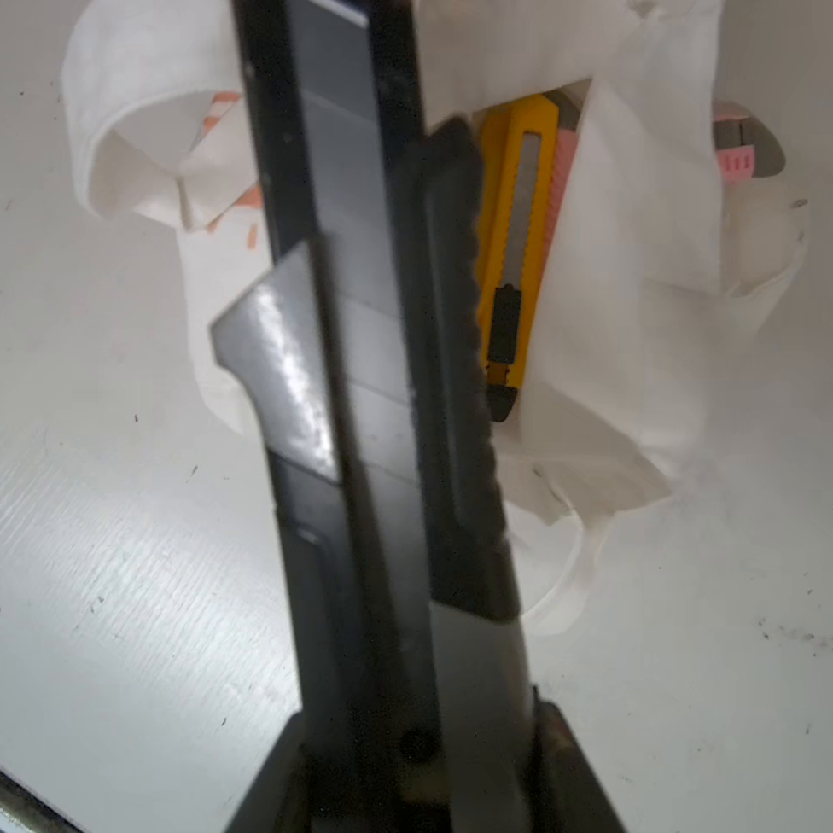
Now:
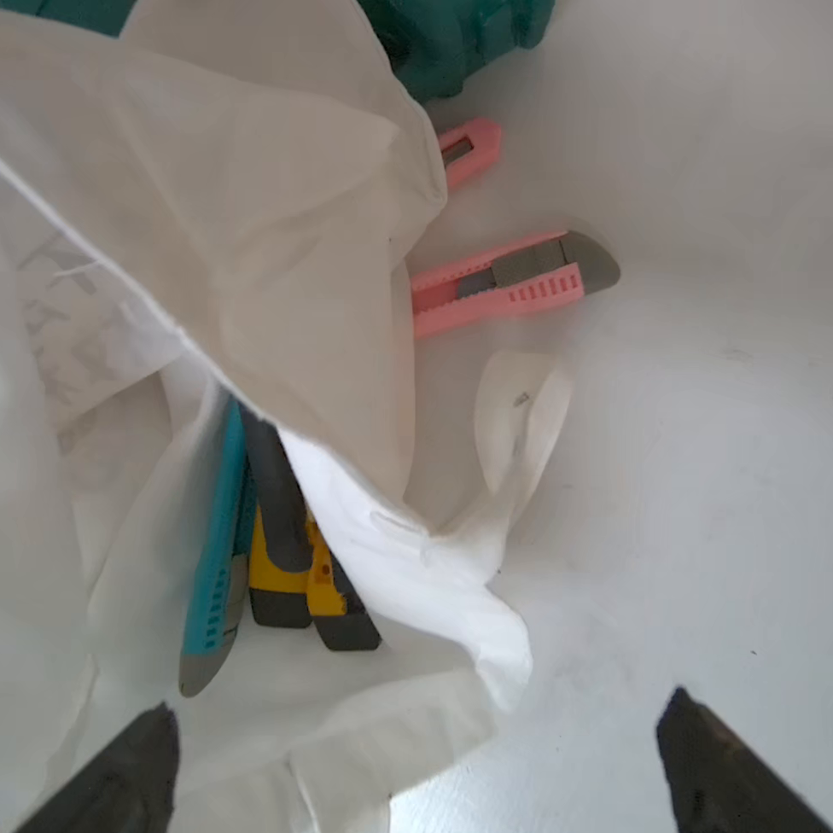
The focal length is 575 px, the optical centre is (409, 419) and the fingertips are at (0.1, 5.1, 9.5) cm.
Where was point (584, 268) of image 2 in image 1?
[757, 153]
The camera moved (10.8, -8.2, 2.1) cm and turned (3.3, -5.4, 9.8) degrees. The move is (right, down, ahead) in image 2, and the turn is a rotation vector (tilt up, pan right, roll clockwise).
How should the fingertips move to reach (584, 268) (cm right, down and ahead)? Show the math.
In image 1: (757, 153)
Lens distortion: small
Corrected for the turn = (757, 153) rotated by (-3.3, 5.4, -9.8) degrees = (773, 117)
Parallax in x = 773 - 584 = 189 px
Pixels from centre = 773 - 409 = 364 px
Depth = (focal length * move right - pixels from centre * move ahead) / parallax = (575 * 10.8 - 364 * 2.1) / 189 = (6210 - 764.4) / 189 = 5445.6 / 189 = 28.8 cm
Right of the camera ≈ 8.7 cm
Down from the camera ≈ -7.0 cm
From the fingertips = (right, down, depth) - fingertips = (8.7, -7.0, 28.8) - (0.1, 5.1, 9.5) = (8.6, -12.1, 19.3) cm
Between the fingers? no
